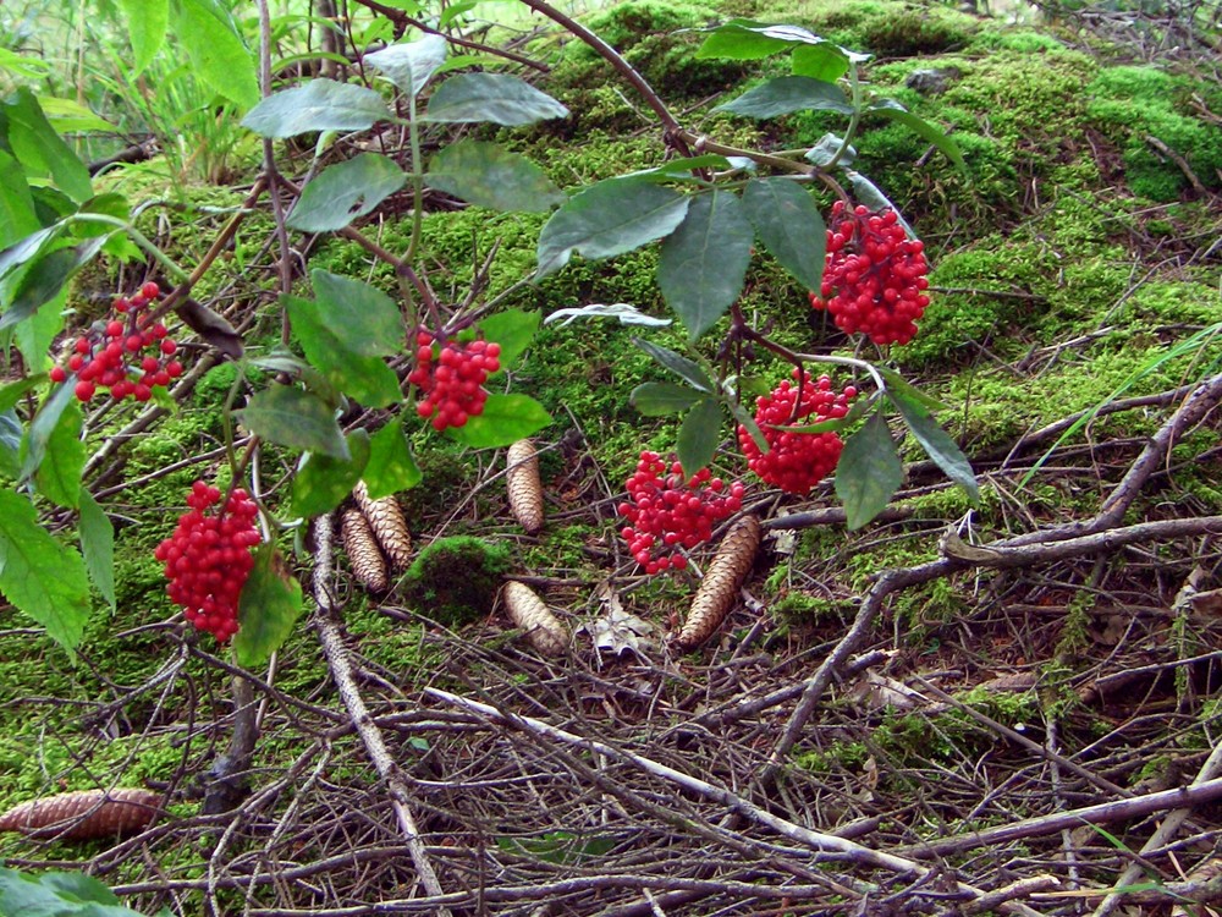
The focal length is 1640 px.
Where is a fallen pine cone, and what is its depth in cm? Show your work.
Pixel: (721, 582)
Opposite edges: (686, 648), (757, 516)
Apparent size = √((757 − 686)² + (648 − 516)²) = 150 px
True size ≈ 11.5 cm
Depth = focal length × true size / apparent size = 1640 × 11.5 / 150 = 125.7 cm
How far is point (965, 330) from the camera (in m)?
1.425
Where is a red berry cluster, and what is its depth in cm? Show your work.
Pixel: (210, 559)
Opposite edges: (203, 630), (218, 490)
Apparent size = √((218 − 203)² + (630 − 490)²) = 141 px
True size ≈ 7.7 cm
Depth = focal length × true size / apparent size = 1640 × 7.7 / 141 = 89.6 cm
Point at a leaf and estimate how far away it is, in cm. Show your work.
Pixel: (609, 221)
Opposite edges: (538, 247), (684, 196)
Apparent size = √((684 − 538)² + (247 − 196)²) = 155 px
True size ≈ 8.0 cm
Depth = focal length × true size / apparent size = 1640 × 8.0 / 155 = 84.6 cm
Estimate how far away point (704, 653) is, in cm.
122.8
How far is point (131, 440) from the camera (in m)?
1.475
